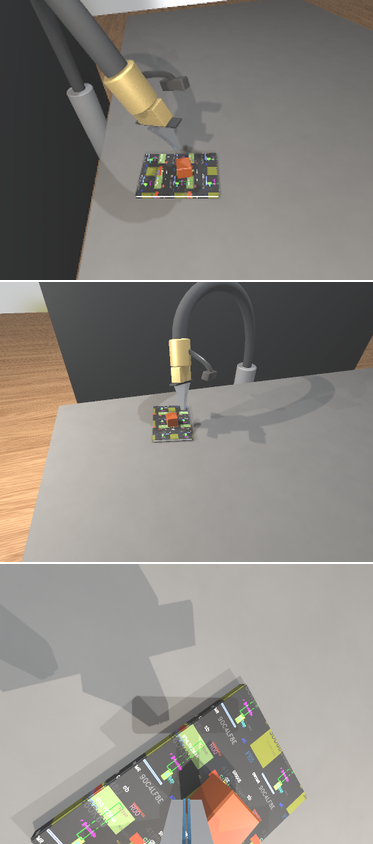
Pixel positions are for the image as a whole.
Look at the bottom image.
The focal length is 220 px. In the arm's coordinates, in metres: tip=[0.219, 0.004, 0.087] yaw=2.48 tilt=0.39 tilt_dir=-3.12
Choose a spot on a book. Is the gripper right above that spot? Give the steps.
Book: at (178, 773)
Spot straight below the gripper: (168, 776)
Offset right in the picture: about 0.007 m
Offset up in the picture: about 0.001 m
Picture right, in the arm's axes = (cos(yaw), sin(yaw)) = (cos(2.48), sin(2.48)) = (-0.789, 0.614)
Picture up, in the arm's axes = (-sin(yaw), cos(yaw)) = (-0.614, -0.789)
Move = offset right * picture right + offset up * picture up = 0.007 * (-0.789, 0.614) + 0.001 * (-0.614, -0.789) = (-0.006, 0.004) m
Goal = tip + move = (0.219, 0.004) + (-0.006, 0.004) = (0.213, 0.008) m
Length of the move = sqrt((-0.006)^2 + 0.004^2) = 0.007 m
Lined up (within 0.02 m)? 0.007 < 0.02, so yes
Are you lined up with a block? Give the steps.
Block: at (225, 812)
Spot straight below the gripper: (168, 776)
Offset right in the picture: about 0.028 m
Offset up in the picture: about -0.015 m
Picture right, in the arm's axes = (cos(yaw), sin(yaw)) = (cos(2.48), sin(2.48)) = (-0.789, 0.614)
Picture up, in the arm's axes = (-sin(yaw), cos(yaw)) = (-0.614, -0.789)
Move = offset right * picture right + offset up * picture up = 0.028 * (-0.789, 0.614) + (-0.015) * (-0.614, -0.789) = (-0.013, 0.029) m
Goal = tip + move = (0.219, 0.004) + (-0.013, 0.029) = (0.206, 0.033) m
Length of the move = sqrt((-0.013)^2 + 0.029^2) = 0.032 m
Lined up (within 0.02 m)? 0.032 >= 0.02, so no
